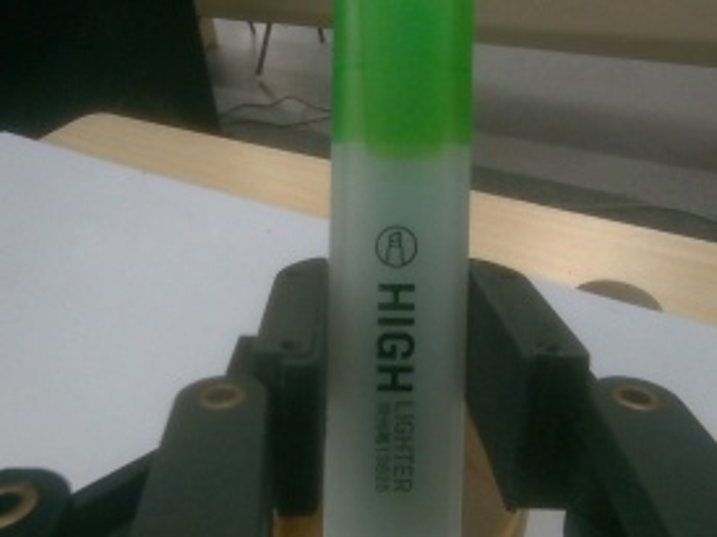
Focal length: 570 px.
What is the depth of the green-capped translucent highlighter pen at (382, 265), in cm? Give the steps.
Actual size ~ 2.1 cm
Edges: (332, 264), (465, 267)
Size in pixels = sqrt((465 - 332)**2 + (267 - 264)**2) = 133 px
Distance = focal length * actual size / size in pixels = 570 * 2.1 / 133 = 9.0 cm
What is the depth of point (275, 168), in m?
0.475
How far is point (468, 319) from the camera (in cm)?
9.5
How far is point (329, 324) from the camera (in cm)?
9.2
